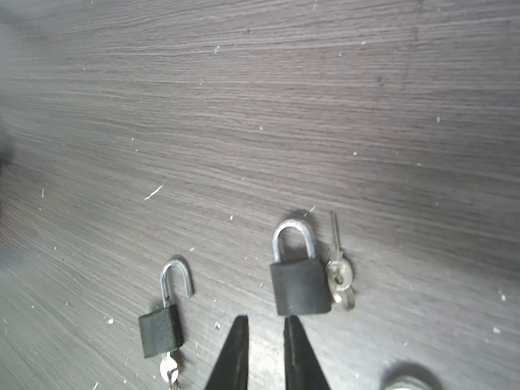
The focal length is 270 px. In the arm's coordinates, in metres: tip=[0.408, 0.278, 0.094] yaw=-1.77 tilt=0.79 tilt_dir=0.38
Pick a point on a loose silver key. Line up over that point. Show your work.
Loose silver key: pixel (338, 272)
Going straight down, the gripper lands at: (322, 288)
Offset right in the image ≈ 0.007 m
Offset up in the image ≈ 0.006 m
Image right, in the arm's axes = (cos(yaw), sin(yaw)) = (cos(-1.77), sin(-1.77)) = (-0.198, -0.980)
Image up, in the arm's axes = (-sin(yaw), cos(yaw)) = (0.980, -0.198)
Move = offset right · image right + offset up · image up = 0.007 · (-0.198, -0.980) + 0.006 · (0.980, -0.198) = (0.004, -0.008) m
Goal = tip + move = (0.408, 0.278) + (0.004, -0.008) = (0.412, 0.270) m
Length of the move = √(0.004² + (-0.008)²) = 0.009 m
Lined up already (within 0.02 m)? 0.009 < 0.02, so yes
